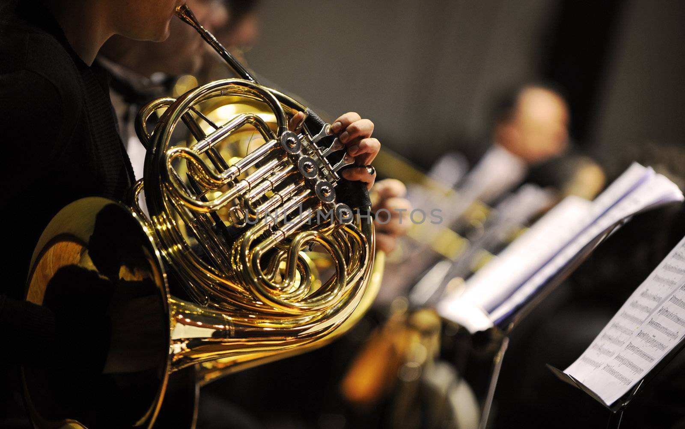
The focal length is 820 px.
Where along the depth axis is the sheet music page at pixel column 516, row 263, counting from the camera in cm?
approx. 122 centimetres

